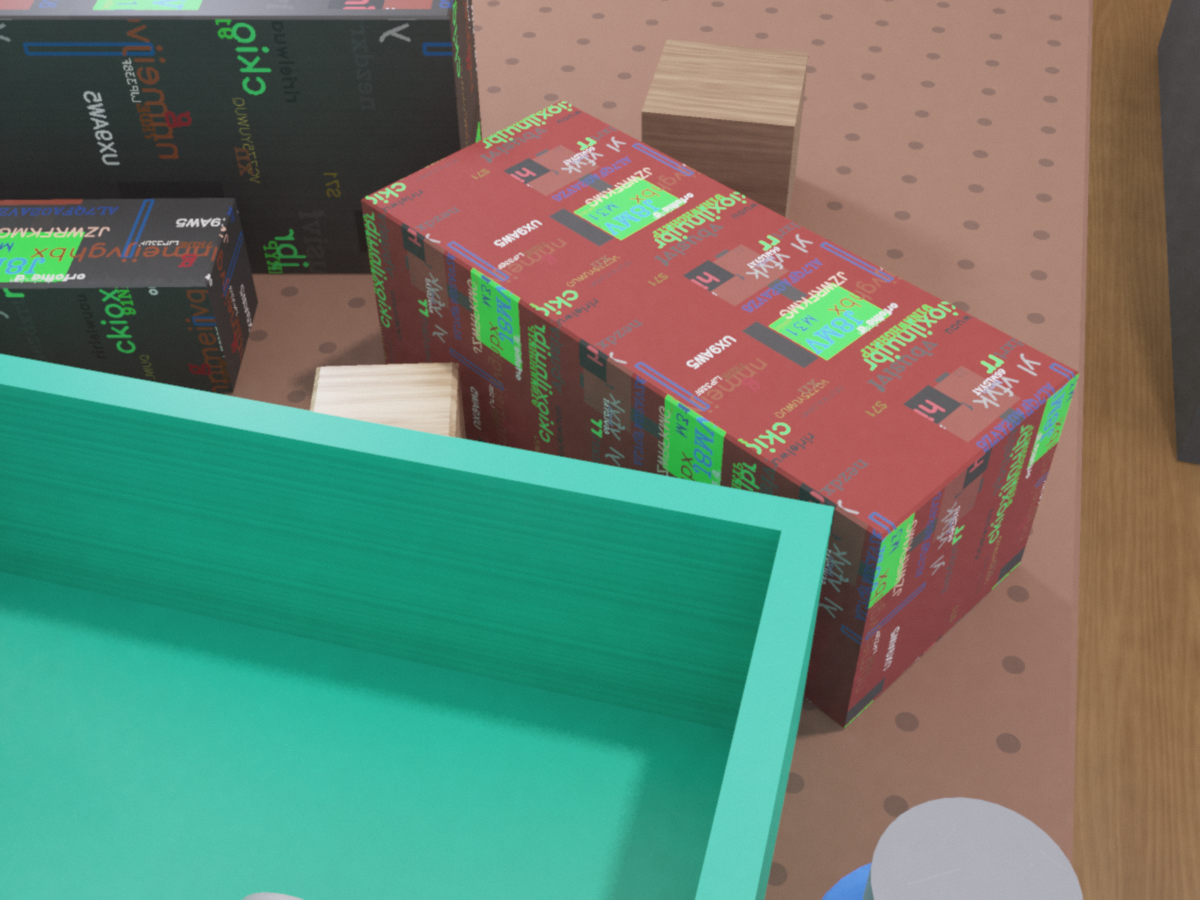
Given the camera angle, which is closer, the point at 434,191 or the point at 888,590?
the point at 888,590

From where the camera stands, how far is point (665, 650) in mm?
315

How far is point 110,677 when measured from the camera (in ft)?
1.12

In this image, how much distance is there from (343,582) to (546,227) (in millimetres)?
109

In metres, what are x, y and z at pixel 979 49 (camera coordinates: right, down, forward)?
(0.160, -0.169, 0.579)

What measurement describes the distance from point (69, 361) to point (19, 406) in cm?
10.1

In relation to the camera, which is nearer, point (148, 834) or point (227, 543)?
point (148, 834)

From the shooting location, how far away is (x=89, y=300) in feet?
1.30

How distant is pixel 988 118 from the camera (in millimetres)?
538

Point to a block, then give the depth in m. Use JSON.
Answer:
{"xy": [730, 116], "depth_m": 0.444}

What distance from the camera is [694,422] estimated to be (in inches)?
12.36

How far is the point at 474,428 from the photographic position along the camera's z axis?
39.7cm

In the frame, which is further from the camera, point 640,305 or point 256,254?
point 256,254

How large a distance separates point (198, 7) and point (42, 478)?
0.516 feet

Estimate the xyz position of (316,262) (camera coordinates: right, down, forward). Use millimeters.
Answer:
(-96, -63, 463)

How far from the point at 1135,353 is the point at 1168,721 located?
1.480 feet

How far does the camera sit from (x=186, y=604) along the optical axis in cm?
35.4

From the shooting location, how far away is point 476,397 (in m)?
0.39
